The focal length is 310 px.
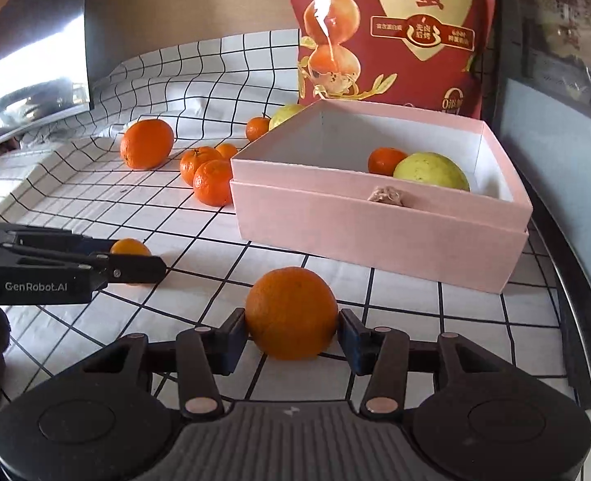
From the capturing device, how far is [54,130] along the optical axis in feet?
1.863

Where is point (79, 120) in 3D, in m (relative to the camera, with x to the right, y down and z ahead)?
(-0.508, -0.284, 0.546)

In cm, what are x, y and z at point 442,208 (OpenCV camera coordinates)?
(8.4, -1.9, 16.1)

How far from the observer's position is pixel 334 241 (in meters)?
0.206

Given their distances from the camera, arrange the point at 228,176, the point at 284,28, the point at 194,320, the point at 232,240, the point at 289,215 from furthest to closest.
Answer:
the point at 284,28 → the point at 228,176 → the point at 232,240 → the point at 289,215 → the point at 194,320

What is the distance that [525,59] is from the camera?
10.19 inches

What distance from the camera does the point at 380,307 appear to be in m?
0.179

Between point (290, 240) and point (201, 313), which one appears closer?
point (201, 313)

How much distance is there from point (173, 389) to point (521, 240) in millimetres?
214

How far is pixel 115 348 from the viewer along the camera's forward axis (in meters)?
0.077

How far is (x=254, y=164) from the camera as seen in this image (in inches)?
7.69

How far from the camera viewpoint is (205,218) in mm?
270

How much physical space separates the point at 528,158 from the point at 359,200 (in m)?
0.203

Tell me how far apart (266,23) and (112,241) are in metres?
0.417

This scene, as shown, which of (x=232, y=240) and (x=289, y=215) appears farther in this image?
(x=232, y=240)

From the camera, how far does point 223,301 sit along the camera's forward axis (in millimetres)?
191

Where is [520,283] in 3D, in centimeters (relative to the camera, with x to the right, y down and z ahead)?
(16.6, 3.1, 17.9)

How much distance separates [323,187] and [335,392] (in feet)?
0.387

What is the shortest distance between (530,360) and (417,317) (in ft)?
0.266

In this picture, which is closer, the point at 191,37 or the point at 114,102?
the point at 191,37

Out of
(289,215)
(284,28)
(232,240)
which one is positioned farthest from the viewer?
(284,28)

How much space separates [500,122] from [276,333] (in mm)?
373

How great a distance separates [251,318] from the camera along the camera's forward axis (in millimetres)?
126
